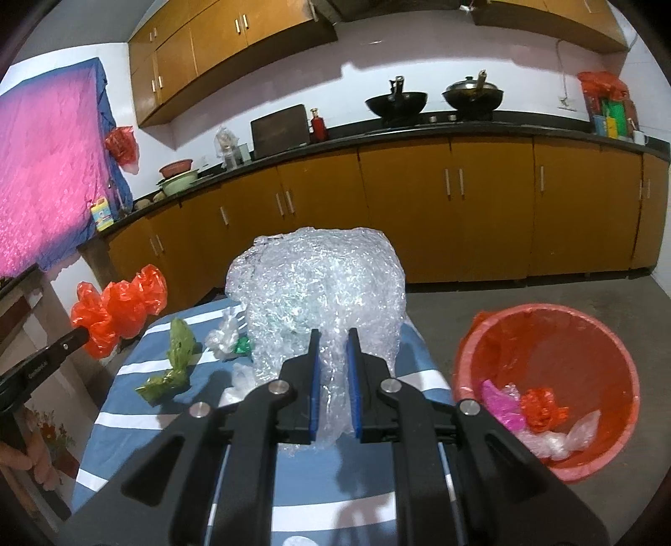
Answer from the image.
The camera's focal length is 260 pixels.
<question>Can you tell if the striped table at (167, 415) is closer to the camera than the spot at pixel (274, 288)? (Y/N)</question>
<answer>N.</answer>
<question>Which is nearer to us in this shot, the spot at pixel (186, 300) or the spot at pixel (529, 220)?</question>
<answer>The spot at pixel (529, 220).</answer>
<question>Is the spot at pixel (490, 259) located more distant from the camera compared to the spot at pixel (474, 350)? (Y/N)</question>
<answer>Y.</answer>
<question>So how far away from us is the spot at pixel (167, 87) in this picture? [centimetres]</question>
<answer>115.3 centimetres.</answer>
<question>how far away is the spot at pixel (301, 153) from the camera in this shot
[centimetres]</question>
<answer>102.6 centimetres.</answer>
